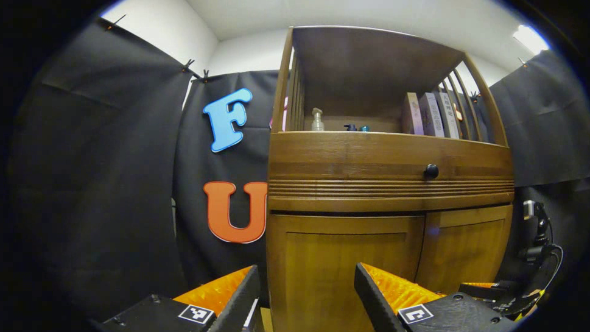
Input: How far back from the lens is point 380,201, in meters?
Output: approx. 0.282 meters
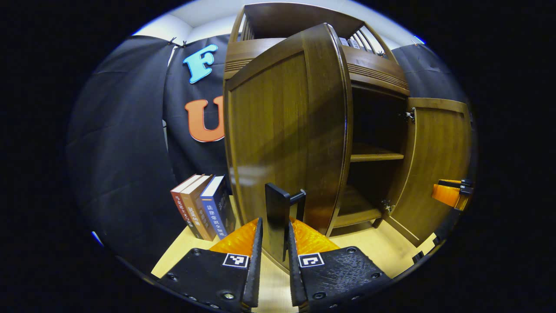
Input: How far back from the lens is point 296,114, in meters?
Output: approx. 0.132 meters
